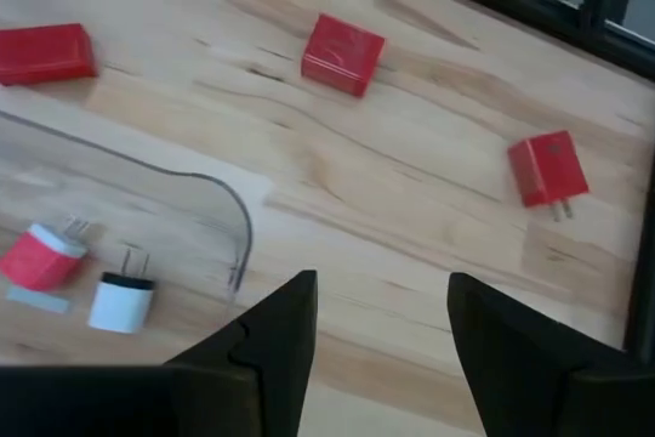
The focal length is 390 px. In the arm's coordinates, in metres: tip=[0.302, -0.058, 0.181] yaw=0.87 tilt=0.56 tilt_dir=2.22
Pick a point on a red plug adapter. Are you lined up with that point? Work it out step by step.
Red plug adapter: pixel (39, 257)
Going straight down, the gripper lands at: (325, 293)
Offset right in the picture: about -0.182 m
Offset up in the picture: about 0.019 m
Picture right, in the arm's axes = (cos(yaw), sin(yaw)) = (cos(0.87), sin(0.87)) = (0.645, 0.764)
Picture up, in the arm's axes = (-sin(yaw), cos(yaw)) = (-0.764, 0.645)
Move = offset right * picture right + offset up * picture up = -0.182 * (0.645, 0.764) + 0.019 * (-0.764, 0.645) = (-0.132, -0.127) m
Target = tip + move = (0.302, -0.058) + (-0.132, -0.127) = (0.170, -0.185) m
Distance to move = sqrt((-0.132)^2 + (-0.127)^2) = 0.183 m
Lined up (within 0.02 m)? 0.183 >= 0.02, so no
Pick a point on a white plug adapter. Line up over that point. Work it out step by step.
White plug adapter: pixel (121, 301)
Going straight down, the gripper lands at: (325, 293)
Offset right in the picture: about -0.133 m
Offset up in the picture: about -0.007 m
Picture right, in the arm's axes = (cos(yaw), sin(yaw)) = (cos(0.87), sin(0.87)) = (0.645, 0.764)
Picture up, in the arm's axes = (-sin(yaw), cos(yaw)) = (-0.764, 0.645)
Move = offset right * picture right + offset up * picture up = -0.133 * (0.645, 0.764) + (-0.007) * (-0.764, 0.645) = (-0.080, -0.106) m
Target = tip + move = (0.302, -0.058) + (-0.080, -0.106) = (0.222, -0.164) m
Distance to move = sqrt((-0.080)^2 + (-0.106)^2) = 0.133 m
Already lined up (within 0.02 m)? 0.133 >= 0.02, so no
